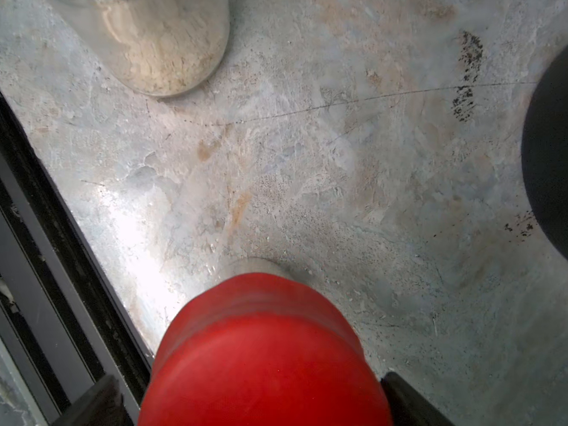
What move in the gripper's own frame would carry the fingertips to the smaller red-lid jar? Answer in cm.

0.4 cm to the right, 2.8 cm up, 1.8 cm back

